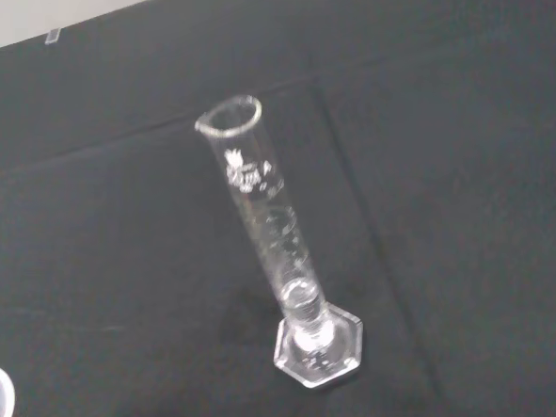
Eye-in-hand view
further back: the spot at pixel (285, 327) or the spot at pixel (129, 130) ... the spot at pixel (129, 130)
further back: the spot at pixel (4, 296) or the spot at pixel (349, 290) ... the spot at pixel (4, 296)
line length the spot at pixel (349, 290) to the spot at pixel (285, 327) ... 53 mm
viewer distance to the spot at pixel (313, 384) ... 362 mm
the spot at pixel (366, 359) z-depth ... 369 mm
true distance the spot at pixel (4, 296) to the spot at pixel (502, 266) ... 399 mm
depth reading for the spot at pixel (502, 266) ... 393 mm
